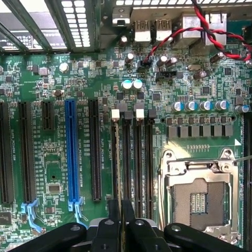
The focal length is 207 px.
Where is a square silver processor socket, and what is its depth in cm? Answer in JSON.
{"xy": [199, 196], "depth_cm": 19.3}
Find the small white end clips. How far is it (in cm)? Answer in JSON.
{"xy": [116, 113], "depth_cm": 17.1}
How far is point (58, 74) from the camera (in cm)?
18.6
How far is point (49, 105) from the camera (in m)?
0.184
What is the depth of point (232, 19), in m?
0.169
